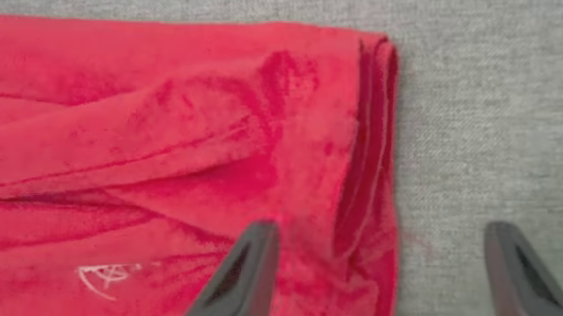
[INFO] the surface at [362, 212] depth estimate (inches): 5.2
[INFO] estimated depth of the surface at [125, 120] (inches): 6.0
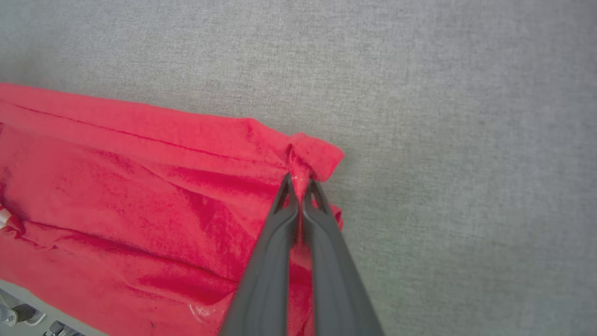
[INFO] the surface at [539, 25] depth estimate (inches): 5.2
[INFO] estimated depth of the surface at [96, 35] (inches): 8.0
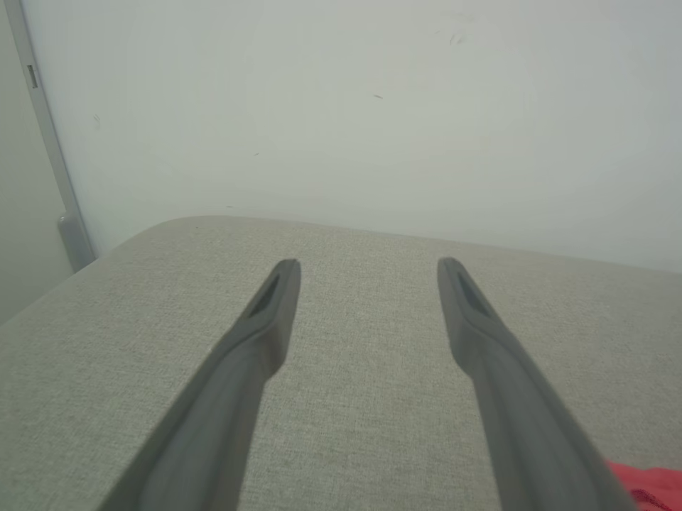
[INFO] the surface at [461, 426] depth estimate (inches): 8.9
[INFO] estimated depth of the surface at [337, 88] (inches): 22.0
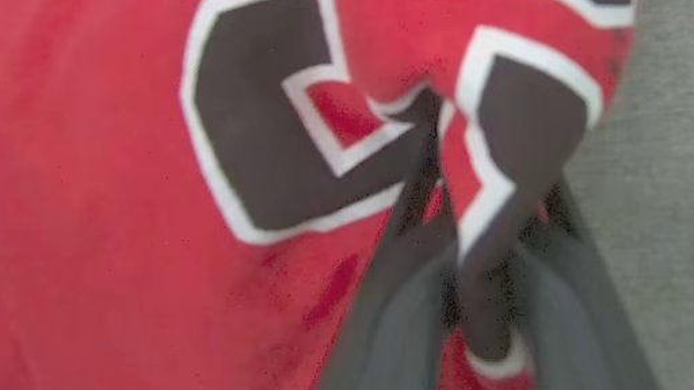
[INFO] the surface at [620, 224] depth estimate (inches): 6.4
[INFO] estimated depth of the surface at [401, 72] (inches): 3.3
